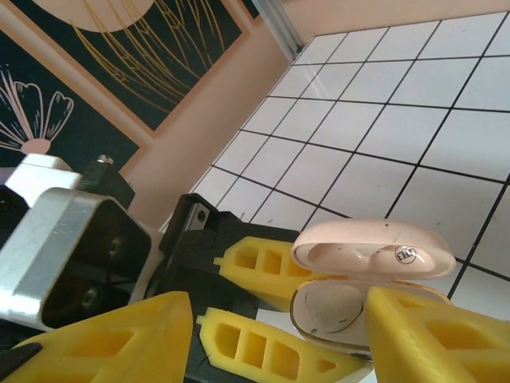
The lateral move that lines the hand up with the case near [367, 252] is 0.032 m to the right.
To bring the tool in line with the small pale earbud near [335, 304], nudge it right.
The along-axis distance from the fingertips to the small pale earbud near [335, 304] works out to 0.014 m.
The along-axis distance from the fingertips to the case near [367, 252] works out to 0.023 m.
